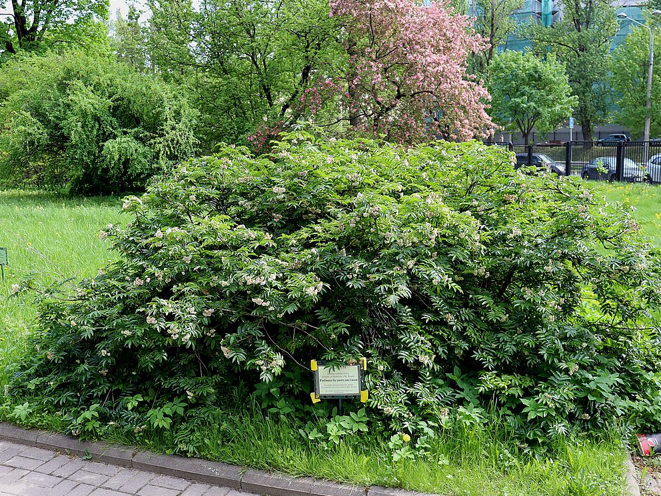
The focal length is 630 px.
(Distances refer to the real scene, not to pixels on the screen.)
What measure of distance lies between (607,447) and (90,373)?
3.57m

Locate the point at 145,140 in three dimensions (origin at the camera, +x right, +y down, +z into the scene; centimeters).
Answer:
(-521, -303, 1784)

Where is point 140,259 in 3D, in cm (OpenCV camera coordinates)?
(-148, 9, 493)

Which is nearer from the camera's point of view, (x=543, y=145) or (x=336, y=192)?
(x=336, y=192)

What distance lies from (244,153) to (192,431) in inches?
112

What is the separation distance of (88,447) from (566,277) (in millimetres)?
3626

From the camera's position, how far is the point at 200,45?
64.2 ft

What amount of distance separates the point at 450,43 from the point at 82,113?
10.3m

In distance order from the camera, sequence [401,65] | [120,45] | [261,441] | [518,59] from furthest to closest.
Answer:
[120,45] → [518,59] → [401,65] → [261,441]

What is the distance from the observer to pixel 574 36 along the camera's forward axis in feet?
140

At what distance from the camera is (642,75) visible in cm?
3670

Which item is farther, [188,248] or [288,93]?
[288,93]

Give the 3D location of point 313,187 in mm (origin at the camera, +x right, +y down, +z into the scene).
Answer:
(-133, -478, 4942)

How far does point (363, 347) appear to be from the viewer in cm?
430

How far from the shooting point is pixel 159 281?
4447mm

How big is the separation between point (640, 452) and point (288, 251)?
9.00 feet

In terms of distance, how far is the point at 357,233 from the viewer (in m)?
4.47

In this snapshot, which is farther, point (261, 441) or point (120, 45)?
point (120, 45)

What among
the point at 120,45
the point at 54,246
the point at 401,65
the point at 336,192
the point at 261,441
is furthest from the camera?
the point at 120,45

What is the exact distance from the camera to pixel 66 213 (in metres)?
13.9

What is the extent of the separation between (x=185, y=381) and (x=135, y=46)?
28515 millimetres

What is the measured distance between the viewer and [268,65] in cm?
1884

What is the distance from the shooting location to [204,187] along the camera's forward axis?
207 inches
